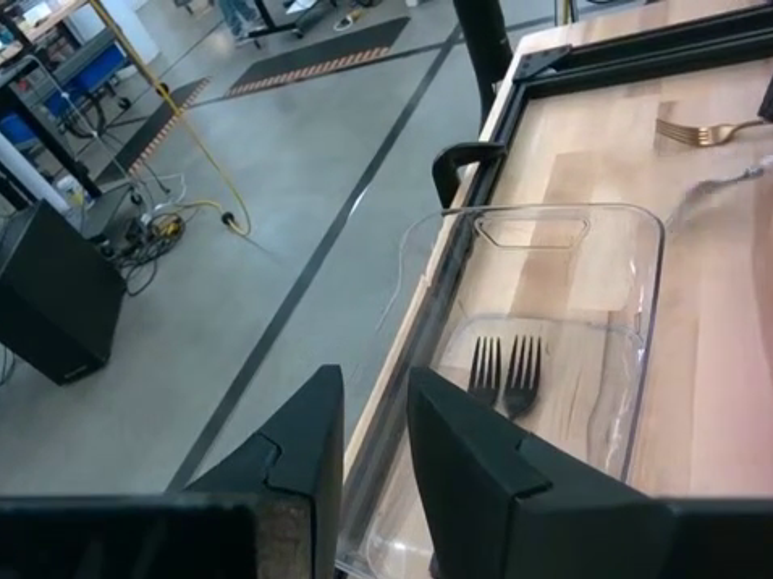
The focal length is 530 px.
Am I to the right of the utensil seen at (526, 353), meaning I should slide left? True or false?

false

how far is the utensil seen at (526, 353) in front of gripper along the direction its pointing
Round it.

It's 0.26 m.

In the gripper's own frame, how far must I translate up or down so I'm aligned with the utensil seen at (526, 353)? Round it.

It's 0.12 m down.

